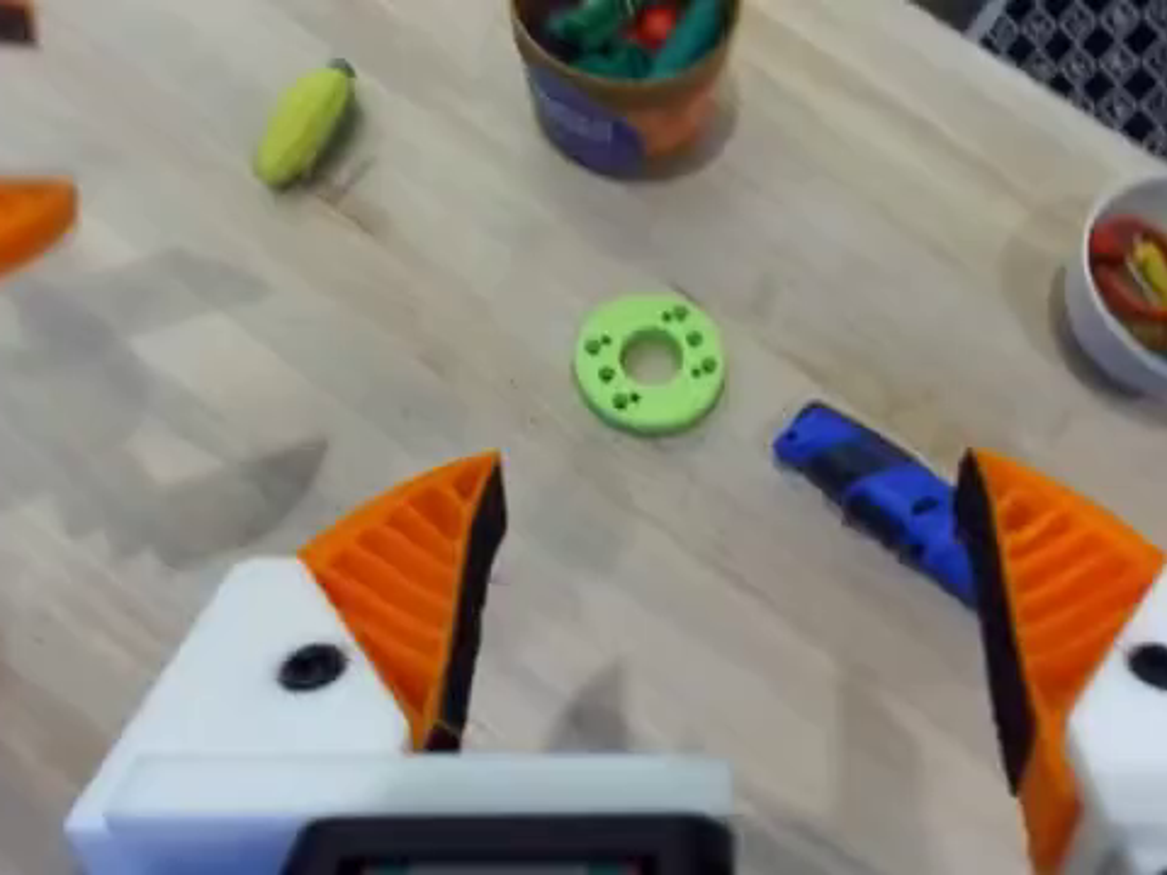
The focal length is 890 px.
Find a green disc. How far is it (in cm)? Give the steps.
Position in the image: (643, 409)
Edge pixels: (574, 364), (725, 364)
Apparent size = 725 - 574 = 151 px
Real size: about 8.9 cm
Distance from the camera = focal length * real size / apparent size = 890 * 8.9 / 151 = 52.5 cm
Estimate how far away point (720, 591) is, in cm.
50.5
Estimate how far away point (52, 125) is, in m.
0.548
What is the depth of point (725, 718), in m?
0.482
